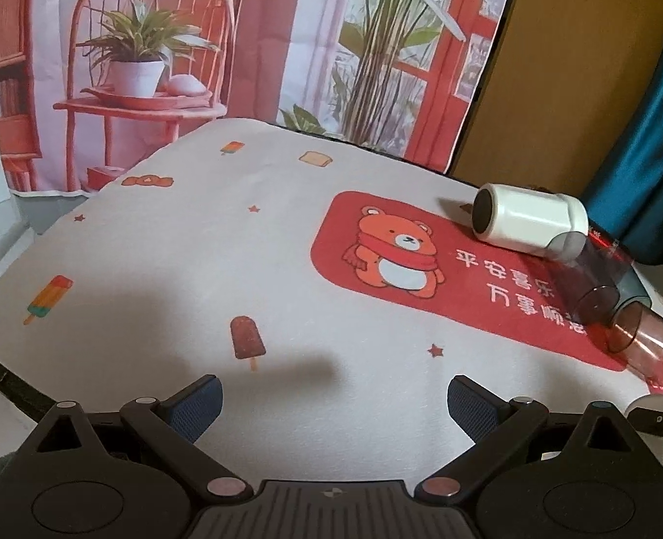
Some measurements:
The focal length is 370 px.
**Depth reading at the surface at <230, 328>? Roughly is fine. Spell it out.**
twenty-three centimetres

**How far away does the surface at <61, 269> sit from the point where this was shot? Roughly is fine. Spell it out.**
twenty-three centimetres

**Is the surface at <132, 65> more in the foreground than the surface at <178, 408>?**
no

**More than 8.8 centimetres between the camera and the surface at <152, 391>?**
yes

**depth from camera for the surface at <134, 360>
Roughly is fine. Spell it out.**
nineteen centimetres

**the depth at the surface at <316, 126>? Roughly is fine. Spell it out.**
seventy-one centimetres

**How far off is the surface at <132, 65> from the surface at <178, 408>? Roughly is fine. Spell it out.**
seventy-seven centimetres

